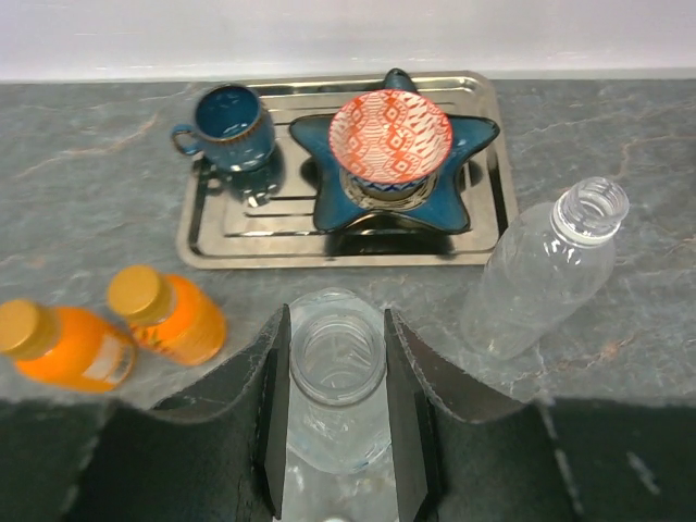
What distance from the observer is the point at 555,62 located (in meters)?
0.526

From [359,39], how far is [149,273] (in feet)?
1.272

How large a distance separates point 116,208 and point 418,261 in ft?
1.108

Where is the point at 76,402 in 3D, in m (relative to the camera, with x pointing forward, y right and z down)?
(0.384, -0.246, 0.129)

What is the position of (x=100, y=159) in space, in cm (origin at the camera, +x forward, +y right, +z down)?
(50.6, -29.5, -12.3)

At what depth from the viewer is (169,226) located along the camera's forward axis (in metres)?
0.458

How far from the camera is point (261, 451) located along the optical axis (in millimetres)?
86

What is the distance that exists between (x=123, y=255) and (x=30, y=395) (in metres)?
0.154

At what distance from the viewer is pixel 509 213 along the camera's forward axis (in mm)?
427

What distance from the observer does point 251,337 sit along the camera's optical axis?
0.399 meters

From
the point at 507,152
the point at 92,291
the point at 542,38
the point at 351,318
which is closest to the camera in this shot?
the point at 351,318

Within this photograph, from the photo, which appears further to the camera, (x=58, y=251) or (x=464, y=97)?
(x=464, y=97)

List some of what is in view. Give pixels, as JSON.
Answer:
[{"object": "clear bottle", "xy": [545, 272]}]

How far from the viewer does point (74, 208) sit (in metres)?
0.478

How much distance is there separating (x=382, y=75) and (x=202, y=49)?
0.233m

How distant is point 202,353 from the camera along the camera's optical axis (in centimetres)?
37.3

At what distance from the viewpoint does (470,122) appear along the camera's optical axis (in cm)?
44.1

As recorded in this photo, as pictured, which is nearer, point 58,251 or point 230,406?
point 230,406
